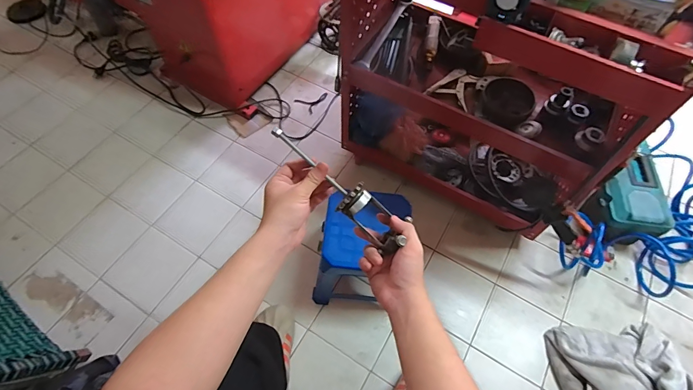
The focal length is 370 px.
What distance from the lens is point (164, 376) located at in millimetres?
384

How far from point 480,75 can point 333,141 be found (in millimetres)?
560

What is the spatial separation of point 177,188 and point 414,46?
906 mm

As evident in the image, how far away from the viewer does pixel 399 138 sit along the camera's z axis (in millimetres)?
1193

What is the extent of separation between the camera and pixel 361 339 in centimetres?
101.5

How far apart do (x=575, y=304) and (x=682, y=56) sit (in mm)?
772

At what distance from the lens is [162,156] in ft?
4.450

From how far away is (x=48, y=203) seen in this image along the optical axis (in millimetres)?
1241

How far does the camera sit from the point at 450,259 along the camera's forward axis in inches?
47.20

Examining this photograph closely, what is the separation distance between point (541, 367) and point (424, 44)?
957 millimetres

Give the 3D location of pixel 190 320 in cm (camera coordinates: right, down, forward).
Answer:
(-17.6, 14.2, 41.4)

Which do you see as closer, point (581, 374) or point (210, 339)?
point (210, 339)

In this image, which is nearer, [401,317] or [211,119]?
[401,317]

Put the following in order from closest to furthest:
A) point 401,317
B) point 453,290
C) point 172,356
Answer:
1. point 172,356
2. point 401,317
3. point 453,290

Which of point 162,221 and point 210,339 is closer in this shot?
point 210,339

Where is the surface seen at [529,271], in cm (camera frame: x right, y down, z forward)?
(55.4, 23.3, 111.2)

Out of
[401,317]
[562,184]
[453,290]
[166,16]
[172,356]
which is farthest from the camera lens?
[166,16]

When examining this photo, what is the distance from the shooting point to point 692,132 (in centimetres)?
159.3

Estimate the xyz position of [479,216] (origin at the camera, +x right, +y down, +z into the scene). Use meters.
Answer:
(0.434, 0.071, 1.200)

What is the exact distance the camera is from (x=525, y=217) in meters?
1.102

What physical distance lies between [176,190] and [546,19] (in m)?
1.151

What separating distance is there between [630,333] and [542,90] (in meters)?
0.731

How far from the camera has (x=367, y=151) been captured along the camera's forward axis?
1.243 metres
